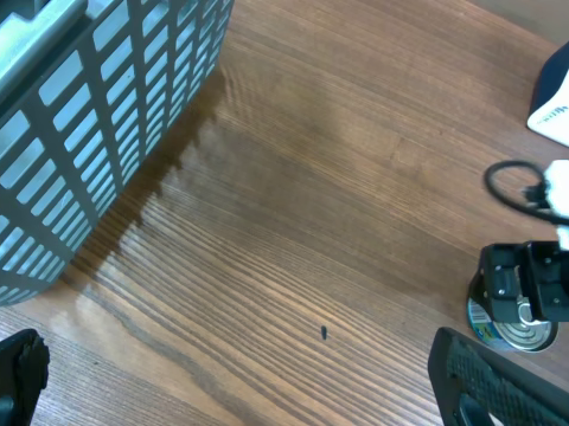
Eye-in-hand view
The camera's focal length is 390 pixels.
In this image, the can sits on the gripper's right.
